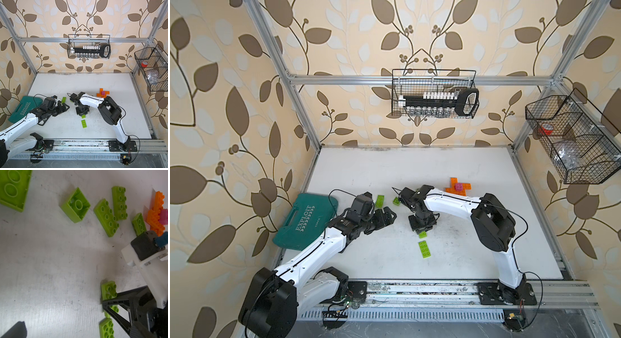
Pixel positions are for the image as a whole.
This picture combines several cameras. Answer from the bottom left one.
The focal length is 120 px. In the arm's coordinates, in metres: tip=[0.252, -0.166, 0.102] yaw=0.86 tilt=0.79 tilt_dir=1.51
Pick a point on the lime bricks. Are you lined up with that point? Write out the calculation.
Lime bricks: pixel (13, 181)
Going straight down, the gripper lands at: (38, 299)
Gap right in the picture ≈ -0.033 m
Gap up in the picture ≈ 0.131 m
Picture right, in the arm's axes = (cos(yaw), sin(yaw)) = (cos(0.86), sin(0.86)) = (0.652, 0.758)
Picture up, in the arm's axes = (-sin(yaw), cos(yaw)) = (-0.758, 0.652)
Move = gap right × picture right + gap up × picture up = -0.033 × (0.652, 0.758) + 0.131 × (-0.758, 0.652) = (-0.121, 0.060) m
Target = tip + move = (0.252, -0.166) + (-0.121, 0.060) = (0.131, -0.106) m
Distance to move = √((-0.121)² + 0.060²) = 0.135 m
Lined up (within 0.02 m)? 0.135 ≥ 0.02, so no
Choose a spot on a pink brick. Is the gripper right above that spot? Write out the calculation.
Pink brick: pixel (165, 216)
Going straight down, the gripper lands at: (38, 299)
Gap right in the picture ≈ 0.337 m
Gap up in the picture ≈ 0.161 m
Picture right, in the arm's axes = (cos(yaw), sin(yaw)) = (cos(0.86), sin(0.86)) = (0.652, 0.758)
Picture up, in the arm's axes = (-sin(yaw), cos(yaw)) = (-0.758, 0.652)
Move = gap right × picture right + gap up × picture up = 0.337 × (0.652, 0.758) + 0.161 × (-0.758, 0.652) = (0.098, 0.360) m
Target = tip + move = (0.252, -0.166) + (0.098, 0.360) = (0.350, 0.194) m
Distance to move = √(0.098² + 0.360²) = 0.373 m
Lined up (within 0.02 m)? 0.373 ≥ 0.02, so no
